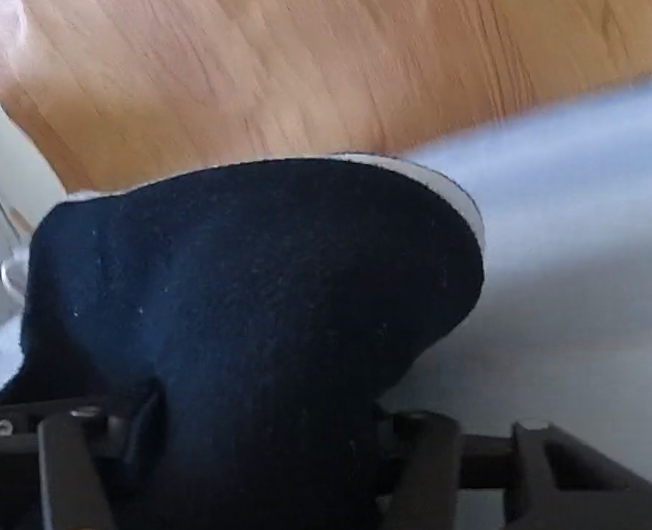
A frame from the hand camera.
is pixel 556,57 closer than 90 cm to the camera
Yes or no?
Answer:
Yes
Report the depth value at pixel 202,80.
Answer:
Approximately 50.9 cm
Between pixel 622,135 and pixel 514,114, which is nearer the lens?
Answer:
Pixel 622,135
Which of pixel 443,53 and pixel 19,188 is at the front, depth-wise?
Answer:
Pixel 443,53
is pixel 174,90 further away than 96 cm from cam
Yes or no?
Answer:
No
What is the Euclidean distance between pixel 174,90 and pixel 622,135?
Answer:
Approximately 42.3 cm
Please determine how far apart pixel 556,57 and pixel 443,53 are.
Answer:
Approximately 9.3 cm
